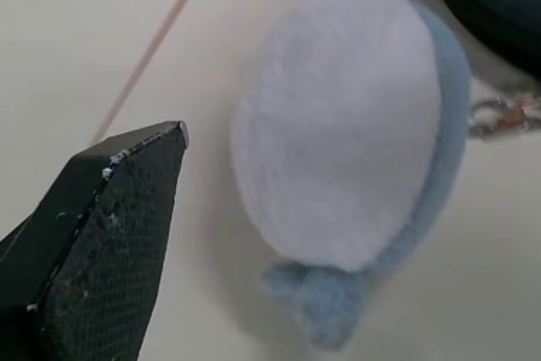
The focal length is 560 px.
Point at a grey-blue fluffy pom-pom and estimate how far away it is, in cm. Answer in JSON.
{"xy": [325, 296], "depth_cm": 14.1}
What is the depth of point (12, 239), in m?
0.07
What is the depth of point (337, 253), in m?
0.14
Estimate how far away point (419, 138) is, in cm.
13.7
